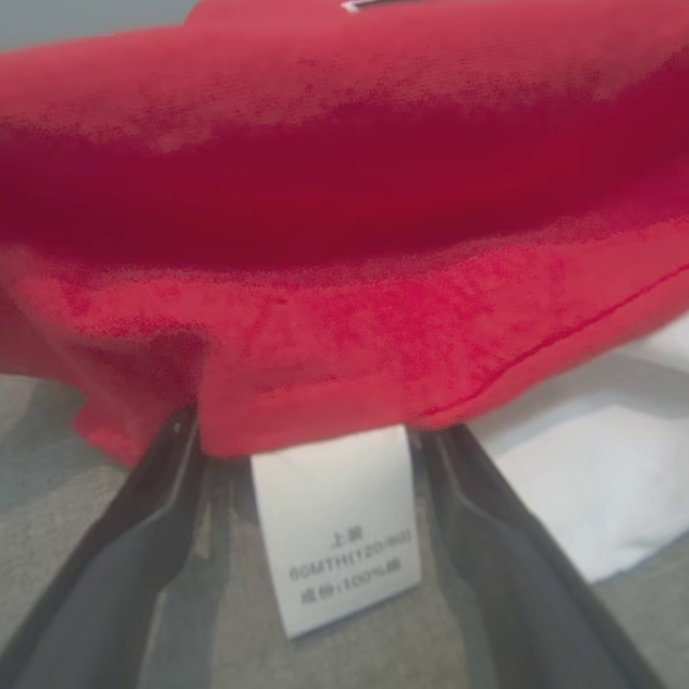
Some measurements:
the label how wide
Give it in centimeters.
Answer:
2.5 centimetres
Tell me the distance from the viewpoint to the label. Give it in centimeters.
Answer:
8.8 centimetres
